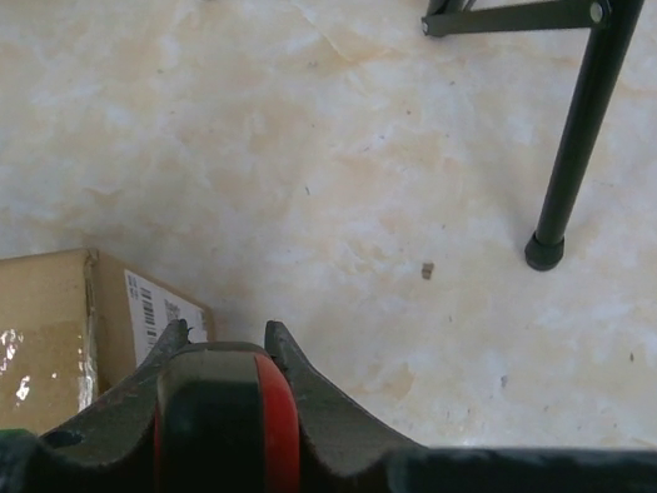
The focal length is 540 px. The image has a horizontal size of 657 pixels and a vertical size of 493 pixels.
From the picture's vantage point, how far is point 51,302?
0.145m

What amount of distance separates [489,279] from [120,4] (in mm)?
303

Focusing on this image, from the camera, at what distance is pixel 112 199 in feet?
1.098

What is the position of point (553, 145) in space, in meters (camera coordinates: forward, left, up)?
(0.345, -0.132, 0.060)

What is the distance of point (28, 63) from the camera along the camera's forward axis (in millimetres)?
352

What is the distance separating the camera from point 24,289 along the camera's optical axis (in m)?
0.146

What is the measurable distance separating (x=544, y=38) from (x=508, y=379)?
0.209 meters

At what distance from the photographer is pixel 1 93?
1.141ft

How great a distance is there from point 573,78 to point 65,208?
1.074ft

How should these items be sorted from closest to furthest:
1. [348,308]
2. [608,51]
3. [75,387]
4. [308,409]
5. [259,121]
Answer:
[308,409] → [75,387] → [608,51] → [348,308] → [259,121]

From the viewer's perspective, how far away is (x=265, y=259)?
329 mm

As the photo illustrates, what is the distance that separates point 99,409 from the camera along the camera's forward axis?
0.083 metres

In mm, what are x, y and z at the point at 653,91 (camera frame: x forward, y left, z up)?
(351, -190, 91)

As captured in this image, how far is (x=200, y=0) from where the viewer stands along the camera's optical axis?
14.23 inches

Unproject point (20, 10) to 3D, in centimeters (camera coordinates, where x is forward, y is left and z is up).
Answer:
(35.9, 21.9, 16.9)

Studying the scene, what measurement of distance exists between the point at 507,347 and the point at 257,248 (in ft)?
0.508

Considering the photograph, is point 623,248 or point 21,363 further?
point 623,248

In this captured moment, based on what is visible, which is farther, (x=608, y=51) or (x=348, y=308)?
(x=348, y=308)

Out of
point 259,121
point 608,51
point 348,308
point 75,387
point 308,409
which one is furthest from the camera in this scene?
point 259,121

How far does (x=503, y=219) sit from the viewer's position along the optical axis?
0.336m

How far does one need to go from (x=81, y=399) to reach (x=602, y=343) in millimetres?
286

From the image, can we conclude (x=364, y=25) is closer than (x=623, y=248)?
No

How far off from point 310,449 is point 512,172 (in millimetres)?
303
